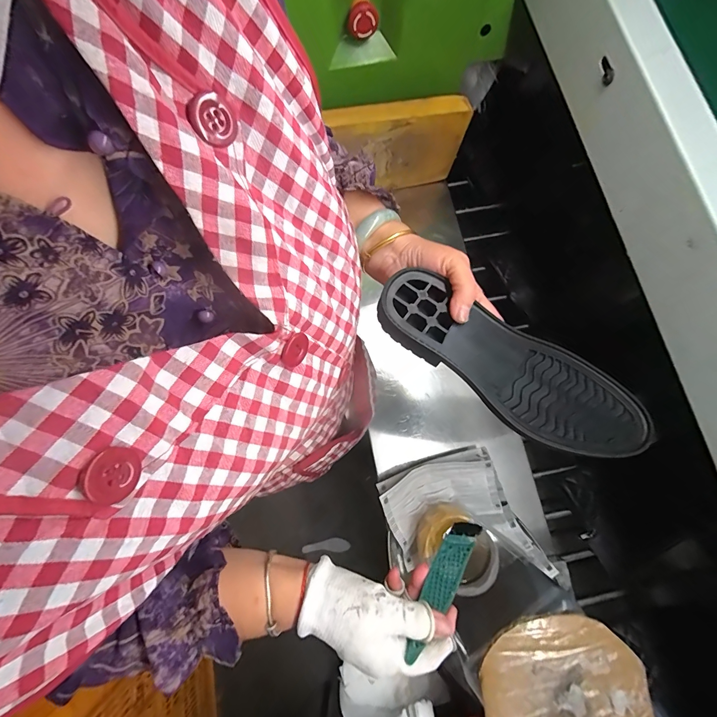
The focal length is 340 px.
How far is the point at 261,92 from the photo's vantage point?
18.1 centimetres

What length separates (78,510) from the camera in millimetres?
138

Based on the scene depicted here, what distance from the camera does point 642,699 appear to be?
0.297m

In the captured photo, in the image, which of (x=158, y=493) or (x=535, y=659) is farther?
(x=535, y=659)

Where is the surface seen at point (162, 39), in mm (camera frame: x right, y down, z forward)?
(-87, -141, 152)

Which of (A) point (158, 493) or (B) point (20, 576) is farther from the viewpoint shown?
(A) point (158, 493)

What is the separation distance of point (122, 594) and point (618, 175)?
507mm

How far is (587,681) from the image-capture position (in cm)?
30.1

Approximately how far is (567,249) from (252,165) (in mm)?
543

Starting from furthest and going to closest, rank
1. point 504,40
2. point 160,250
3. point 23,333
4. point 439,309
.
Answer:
point 504,40, point 439,309, point 160,250, point 23,333

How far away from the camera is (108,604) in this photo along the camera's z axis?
0.551ft

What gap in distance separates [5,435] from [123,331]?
0.067m

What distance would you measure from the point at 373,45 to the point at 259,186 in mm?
444

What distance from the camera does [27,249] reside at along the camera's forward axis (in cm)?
14.3

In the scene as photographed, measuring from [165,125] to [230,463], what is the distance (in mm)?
165

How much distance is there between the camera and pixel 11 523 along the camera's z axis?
0.126m

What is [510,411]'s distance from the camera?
0.291 metres

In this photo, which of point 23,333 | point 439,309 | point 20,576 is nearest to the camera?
point 20,576

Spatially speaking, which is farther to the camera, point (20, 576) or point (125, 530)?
point (125, 530)

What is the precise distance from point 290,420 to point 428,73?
0.579m

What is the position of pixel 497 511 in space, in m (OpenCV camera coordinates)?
(0.197, 0.217, 0.488)

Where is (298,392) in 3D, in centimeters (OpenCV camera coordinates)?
(-4.1, 2.3, 23.2)

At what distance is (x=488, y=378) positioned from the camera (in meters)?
0.294
